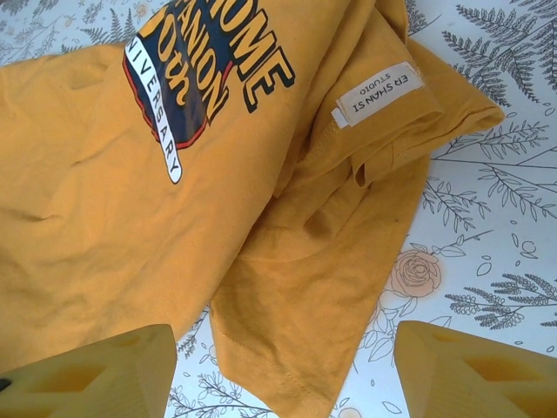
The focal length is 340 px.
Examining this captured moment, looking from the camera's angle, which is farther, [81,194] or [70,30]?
[70,30]

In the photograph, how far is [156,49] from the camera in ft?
0.770

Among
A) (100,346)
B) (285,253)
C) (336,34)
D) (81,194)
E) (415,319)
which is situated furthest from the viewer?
(81,194)

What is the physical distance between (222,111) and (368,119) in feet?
0.240

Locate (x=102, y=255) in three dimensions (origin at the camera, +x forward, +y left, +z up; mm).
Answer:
(280, 148, -39)

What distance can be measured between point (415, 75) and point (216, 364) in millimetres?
208

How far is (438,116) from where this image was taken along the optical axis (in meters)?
0.164

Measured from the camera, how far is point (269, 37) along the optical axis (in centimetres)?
15.2

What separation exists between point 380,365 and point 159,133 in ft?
0.668

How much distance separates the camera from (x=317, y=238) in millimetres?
202

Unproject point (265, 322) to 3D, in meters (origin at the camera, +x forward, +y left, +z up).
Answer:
(0.211, 0.009, -0.071)

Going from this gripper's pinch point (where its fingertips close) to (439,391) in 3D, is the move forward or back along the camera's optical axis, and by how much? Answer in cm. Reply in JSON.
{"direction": "back", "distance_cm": 2.4}

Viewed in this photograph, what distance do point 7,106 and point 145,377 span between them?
0.407m

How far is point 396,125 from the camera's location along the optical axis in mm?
165

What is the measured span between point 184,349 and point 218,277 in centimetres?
8.1

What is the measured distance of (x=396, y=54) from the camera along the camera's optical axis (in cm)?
16.8

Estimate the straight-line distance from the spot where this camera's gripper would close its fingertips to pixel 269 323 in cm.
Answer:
12.3

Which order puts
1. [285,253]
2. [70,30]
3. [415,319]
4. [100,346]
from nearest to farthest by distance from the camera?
[100,346], [415,319], [285,253], [70,30]

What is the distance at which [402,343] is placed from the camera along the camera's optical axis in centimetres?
8.9

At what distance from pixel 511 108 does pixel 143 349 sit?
0.688 feet

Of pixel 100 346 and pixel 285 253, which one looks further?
pixel 285 253

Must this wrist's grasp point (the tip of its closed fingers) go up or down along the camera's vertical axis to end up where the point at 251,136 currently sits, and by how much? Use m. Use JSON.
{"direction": "up", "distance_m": 0.069}

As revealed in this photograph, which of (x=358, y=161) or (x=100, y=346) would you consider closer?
(x=100, y=346)

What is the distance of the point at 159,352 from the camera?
83 millimetres

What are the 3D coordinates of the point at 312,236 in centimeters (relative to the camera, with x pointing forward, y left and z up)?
(20.2, -1.8, -1.6)

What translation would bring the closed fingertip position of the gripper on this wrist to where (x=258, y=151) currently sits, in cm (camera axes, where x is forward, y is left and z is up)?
(6.7, 1.2, 6.2)

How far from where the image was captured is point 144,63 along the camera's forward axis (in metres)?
0.247
